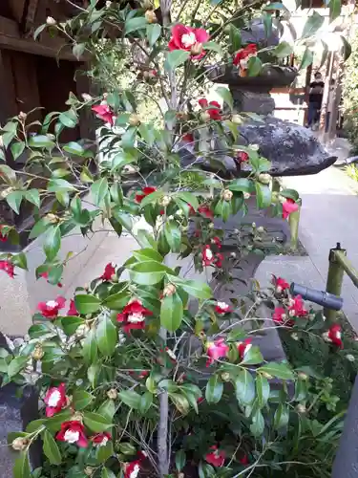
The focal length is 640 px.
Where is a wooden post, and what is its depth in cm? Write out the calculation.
Position in the image: (334, 281)
Endpoints: (330, 322), (337, 243)
Size in the image = √((337 - 330)² + (322 - 243)²) = 79 px
Physical size ≈ 33.3 cm
Depth = focal length × physical size / size in the image = 640 × 33.3 / 79 = 269.8 cm
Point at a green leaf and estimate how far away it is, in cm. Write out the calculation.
Position in the image: (193, 287)
Endpoints: (168, 277), (212, 295)
Size in the image = √((212 - 168)² + (295 - 277)²) = 48 px
Physical size ≈ 9.1 cm
Depth = focal length × physical size / size in the image = 640 × 9.1 / 48 = 121.3 cm
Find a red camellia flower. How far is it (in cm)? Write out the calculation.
Position in the image: (188, 40)
Endpoints: (172, 34), (205, 42)
Size in the image = √((205 - 172)² + (42 - 34)²) = 34 px
Physical size ≈ 7.1 cm
Depth = focal length × physical size / size in the image = 640 × 7.1 / 34 = 133.6 cm
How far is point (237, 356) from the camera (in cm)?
142.9
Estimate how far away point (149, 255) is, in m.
1.219
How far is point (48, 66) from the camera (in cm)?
380.3
